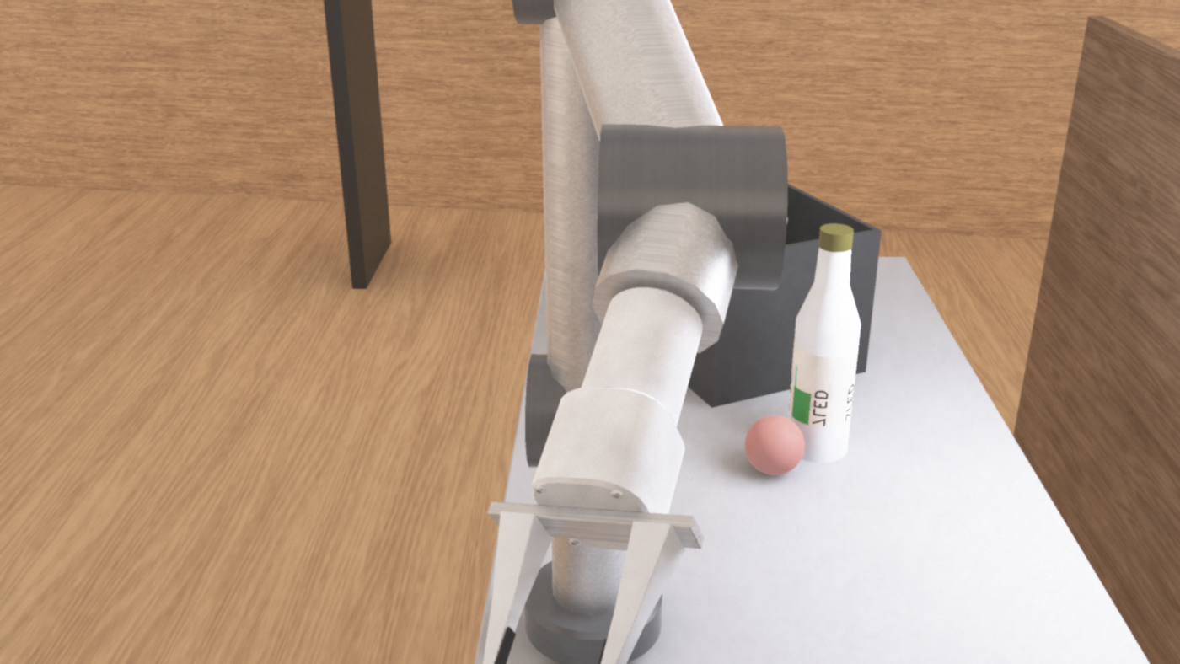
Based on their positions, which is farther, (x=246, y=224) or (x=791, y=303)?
(x=246, y=224)

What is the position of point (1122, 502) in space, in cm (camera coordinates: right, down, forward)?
(63.5, 20.4, 135.9)

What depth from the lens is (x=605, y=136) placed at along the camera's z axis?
1.799 feet

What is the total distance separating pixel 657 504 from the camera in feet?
1.52

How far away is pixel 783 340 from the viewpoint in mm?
1220

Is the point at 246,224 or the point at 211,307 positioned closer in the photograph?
the point at 211,307

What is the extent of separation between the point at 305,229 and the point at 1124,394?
10.877ft

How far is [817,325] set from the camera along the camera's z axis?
3.472 feet

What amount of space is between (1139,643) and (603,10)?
107.7 centimetres

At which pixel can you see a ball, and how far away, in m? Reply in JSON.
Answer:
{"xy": [774, 445], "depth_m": 1.061}

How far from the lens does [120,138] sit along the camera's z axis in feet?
14.77

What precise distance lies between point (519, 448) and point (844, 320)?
342mm

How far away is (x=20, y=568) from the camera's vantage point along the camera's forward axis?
2.34 meters

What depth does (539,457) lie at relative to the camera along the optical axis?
0.79 meters

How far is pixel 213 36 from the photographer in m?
4.26

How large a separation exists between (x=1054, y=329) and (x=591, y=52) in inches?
46.20

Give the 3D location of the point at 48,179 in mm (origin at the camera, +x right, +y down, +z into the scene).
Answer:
(-2203, -619, 4635)
